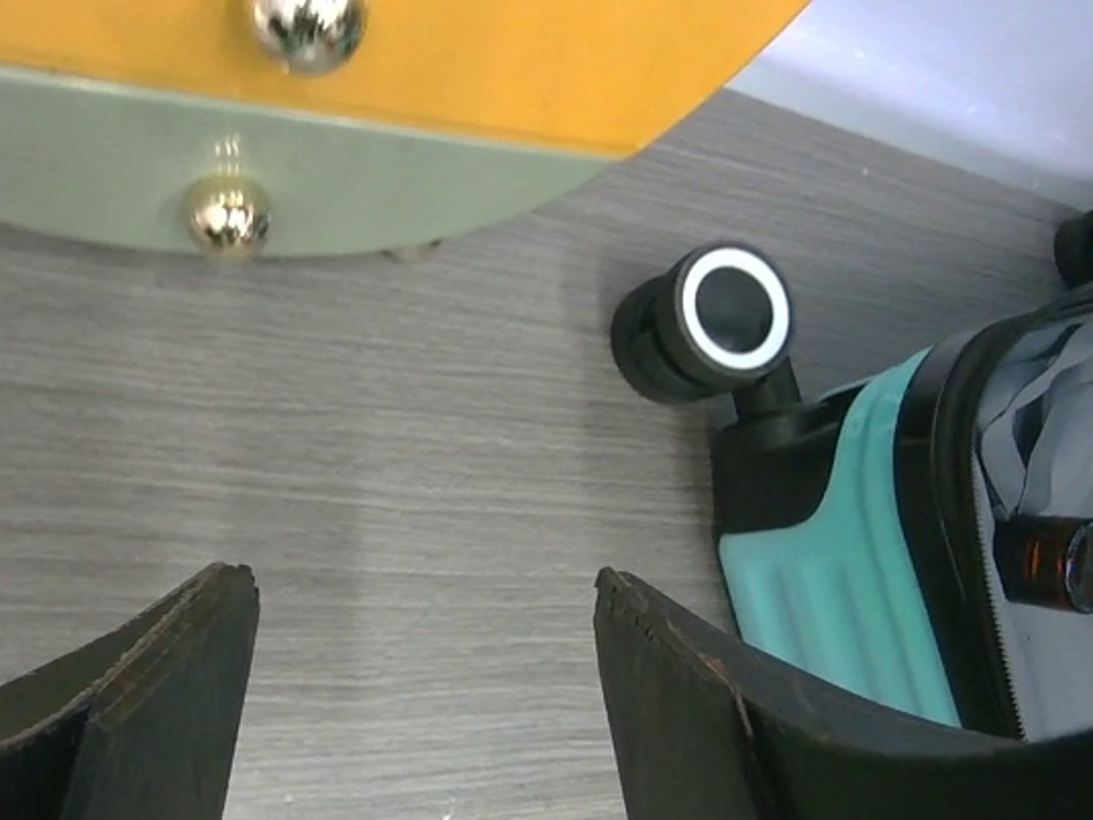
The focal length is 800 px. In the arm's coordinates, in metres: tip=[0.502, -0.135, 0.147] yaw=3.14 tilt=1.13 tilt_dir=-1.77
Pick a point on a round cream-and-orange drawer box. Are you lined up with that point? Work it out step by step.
Round cream-and-orange drawer box: at (298, 123)
Spot straight below the gripper: (281, 625)
Error right in the picture ≈ -0.022 m (measured parallel to the ground, though from here the point appears right of the landing spot)
Error up in the picture ≈ 0.111 m
Picture right, in the arm's axes = (cos(yaw), sin(yaw)) = (cos(3.14), sin(3.14)) = (-1.000, 0.002)
Picture up, in the arm's axes = (-sin(yaw), cos(yaw)) = (-0.002, -1.000)
Move = error right × picture right + error up × picture up = -0.022 × (-1.000, 0.002) + 0.111 × (-0.002, -1.000) = (0.022, -0.111) m
New position = tip + move = (0.502, -0.135) + (0.022, -0.111) = (0.524, -0.246) m
Length of the move = √(0.022² + (-0.111)²) = 0.113 m
Lined up (within 0.02 m)? 0.113 ≥ 0.02, so no
